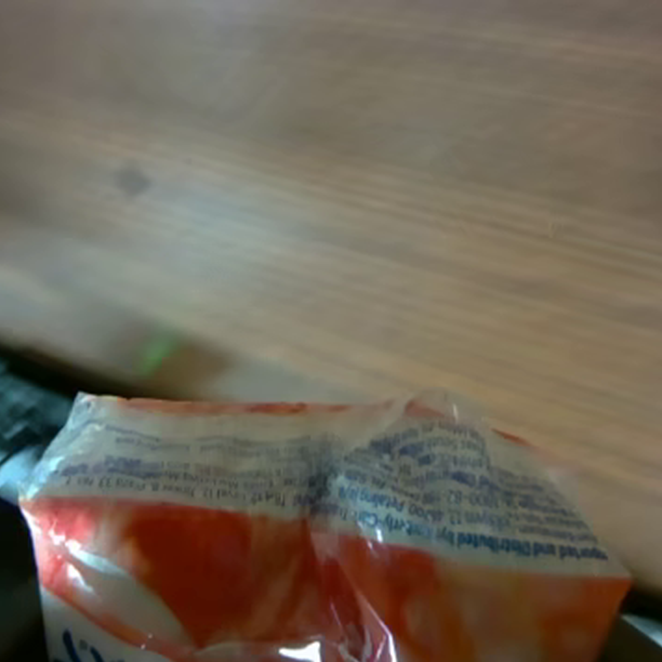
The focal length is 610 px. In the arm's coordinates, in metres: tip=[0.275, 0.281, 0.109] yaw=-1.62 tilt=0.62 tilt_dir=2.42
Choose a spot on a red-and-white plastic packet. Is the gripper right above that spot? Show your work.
Red-and-white plastic packet: at (270, 536)
Where the gripper would land: (489, 140)
Gap right in the image: about 0.001 m
Gap up in the image: about 0.030 m (as if seen from straight overhead; perspective puts the point's pixel below the landing spot)
Image right, in the arm's axes = (cos(yaw), sin(yaw)) = (cos(-1.62), sin(-1.62)) = (-0.049, -0.999)
Image up, in the arm's axes = (-sin(yaw), cos(yaw)) = (0.999, -0.049)
Move = gap right * image right + gap up * image up = 0.001 * (-0.049, -0.999) + 0.030 * (0.999, -0.049) = (0.030, -0.002) m
Target = tip + move = (0.275, 0.281) + (0.030, -0.002) = (0.305, 0.279) m
Length of the move = sqrt(0.030^2 + (-0.002)^2) = 0.030 m
Lined up (within 0.02 m)? 0.030 >= 0.02, so no
